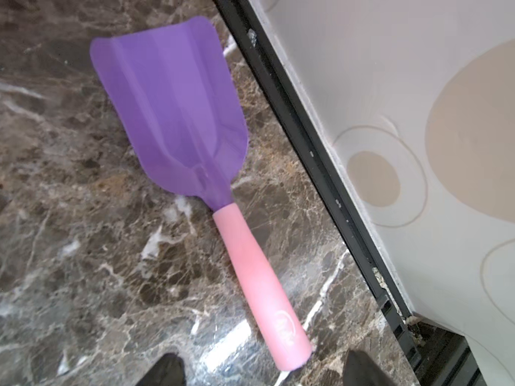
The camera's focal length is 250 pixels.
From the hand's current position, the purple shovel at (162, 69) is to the left.
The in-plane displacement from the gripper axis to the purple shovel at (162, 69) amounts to 0.06 meters left and 0.10 meters up.
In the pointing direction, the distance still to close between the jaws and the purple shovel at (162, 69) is 0.09 meters.
